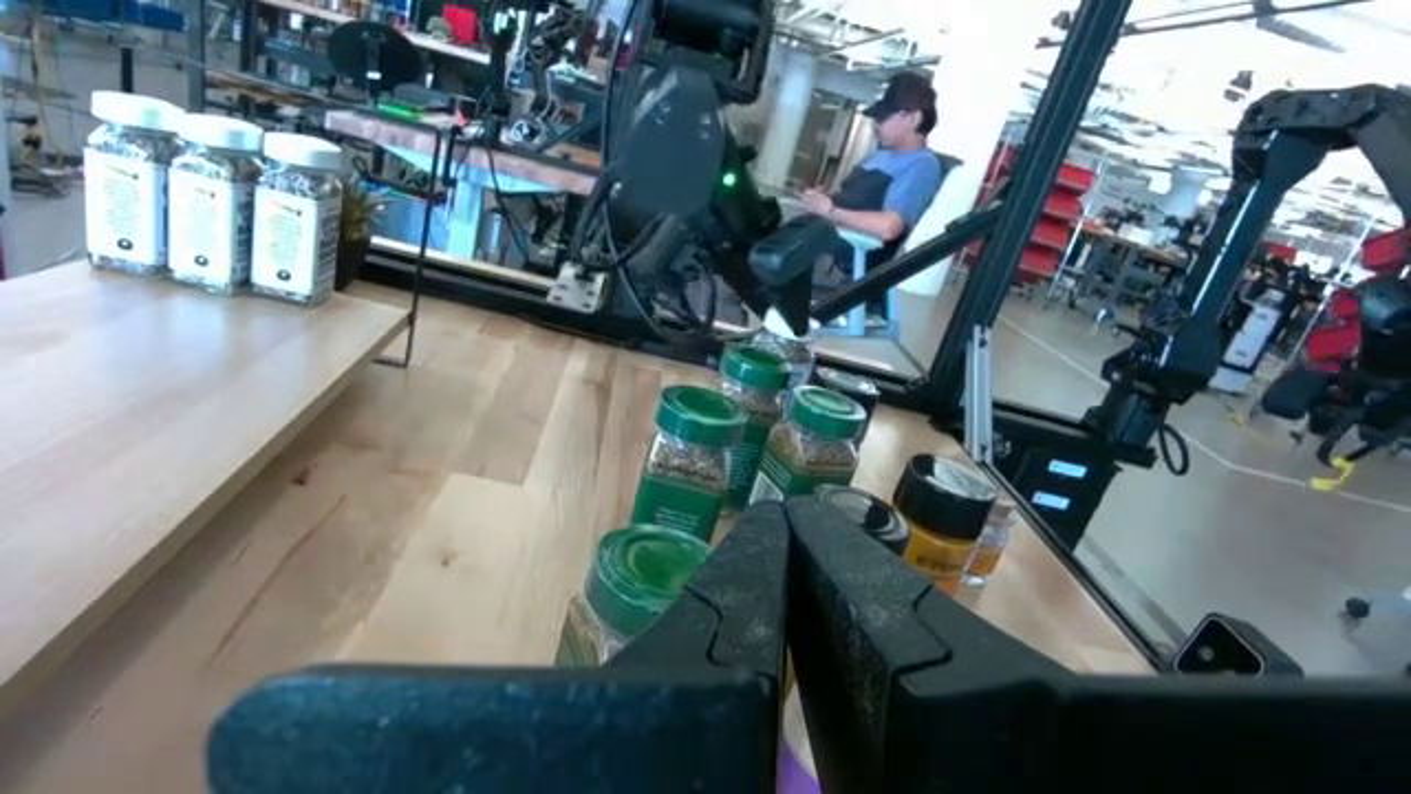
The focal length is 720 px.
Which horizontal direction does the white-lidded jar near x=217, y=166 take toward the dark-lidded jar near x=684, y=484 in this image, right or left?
right
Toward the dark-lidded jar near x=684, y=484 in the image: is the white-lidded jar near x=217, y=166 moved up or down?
down
